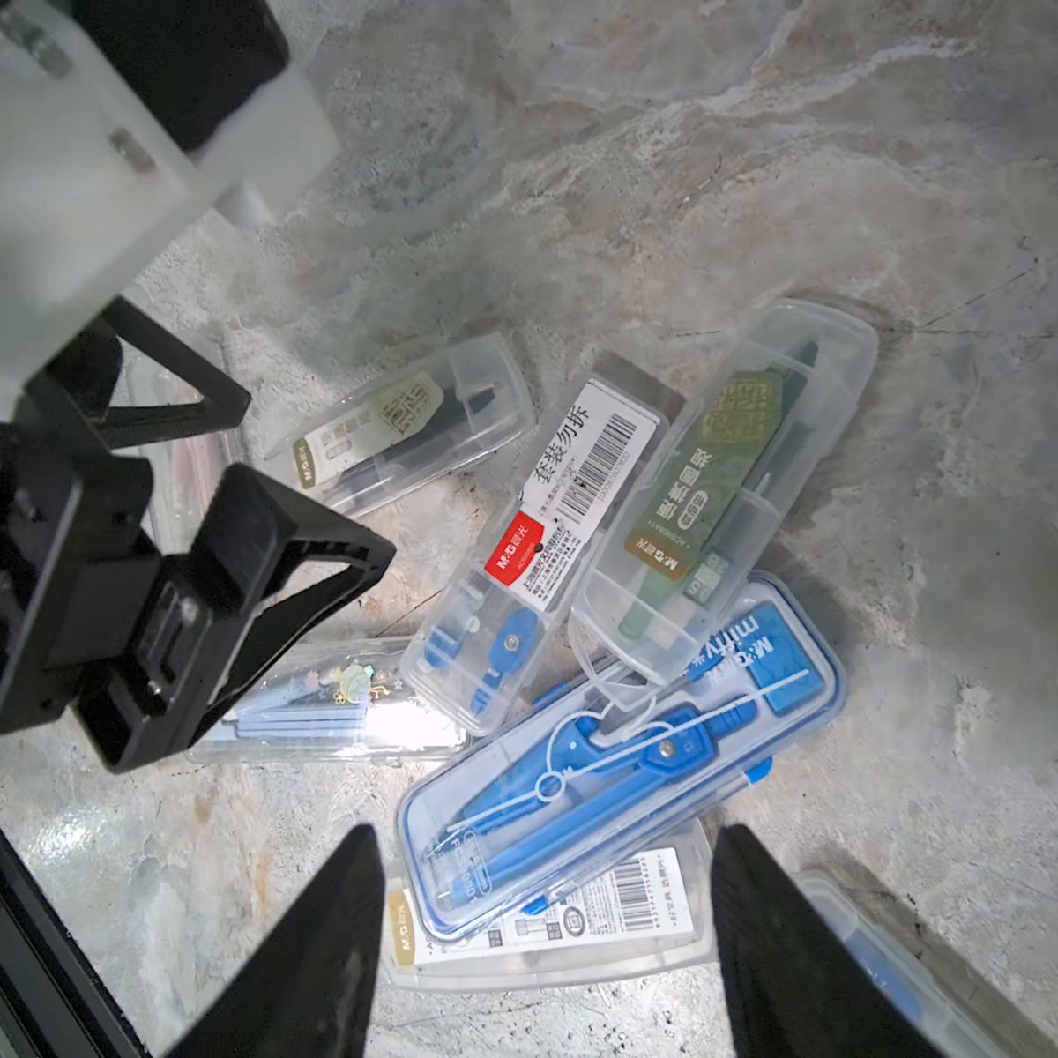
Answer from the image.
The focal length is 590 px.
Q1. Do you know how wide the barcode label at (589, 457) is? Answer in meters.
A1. 0.030 meters.

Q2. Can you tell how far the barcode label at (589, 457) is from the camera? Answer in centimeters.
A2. 21.6 centimeters.

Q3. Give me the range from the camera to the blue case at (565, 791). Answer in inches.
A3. 8.0 inches.

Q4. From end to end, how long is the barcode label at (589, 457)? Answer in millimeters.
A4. 79 millimeters.

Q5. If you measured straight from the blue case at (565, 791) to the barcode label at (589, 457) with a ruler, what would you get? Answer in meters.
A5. 0.109 meters.

